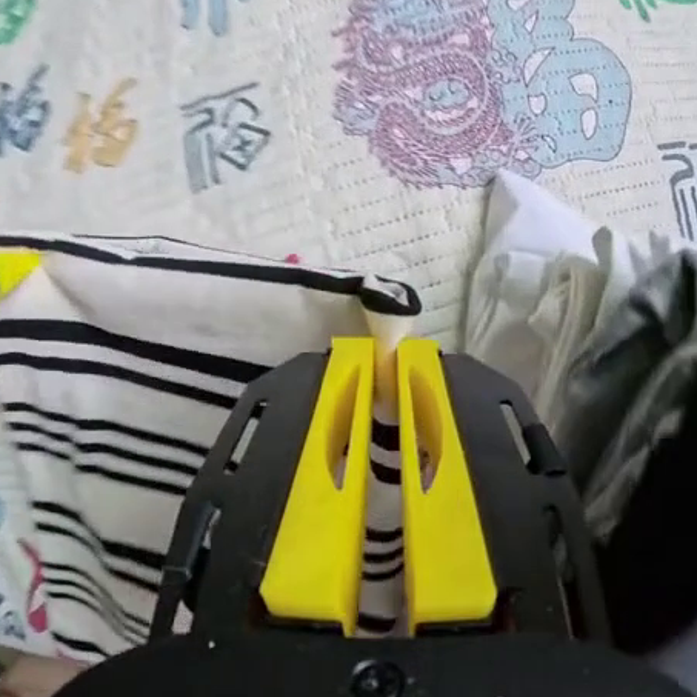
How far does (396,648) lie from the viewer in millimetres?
48

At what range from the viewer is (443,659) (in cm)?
4.6

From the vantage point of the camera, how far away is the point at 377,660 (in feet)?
0.154

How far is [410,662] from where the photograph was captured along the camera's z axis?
4.6 centimetres
